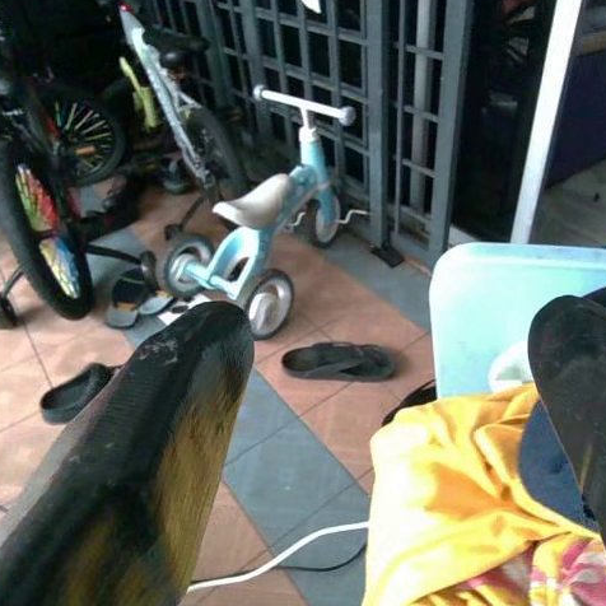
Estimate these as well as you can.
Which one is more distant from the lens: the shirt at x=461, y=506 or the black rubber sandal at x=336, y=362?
The black rubber sandal.
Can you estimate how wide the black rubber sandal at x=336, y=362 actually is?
0.079 m.
